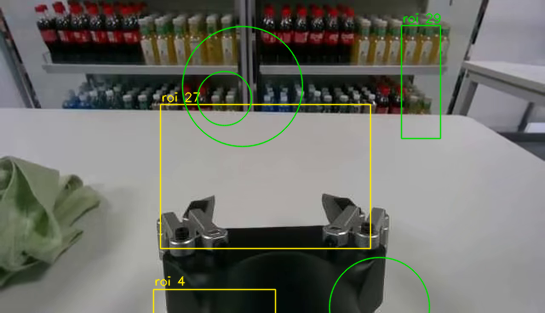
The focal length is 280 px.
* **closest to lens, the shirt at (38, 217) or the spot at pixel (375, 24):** the shirt at (38, 217)
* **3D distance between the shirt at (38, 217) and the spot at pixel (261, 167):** 9.4 inches
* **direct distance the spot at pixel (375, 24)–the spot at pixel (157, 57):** 38.5 inches
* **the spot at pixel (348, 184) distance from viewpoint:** 14.0 inches
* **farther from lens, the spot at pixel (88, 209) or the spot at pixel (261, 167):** the spot at pixel (261, 167)
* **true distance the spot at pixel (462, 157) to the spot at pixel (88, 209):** 19.8 inches
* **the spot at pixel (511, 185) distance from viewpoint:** 14.2 inches
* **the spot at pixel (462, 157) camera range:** 16.6 inches
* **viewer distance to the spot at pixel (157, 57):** 49.7 inches
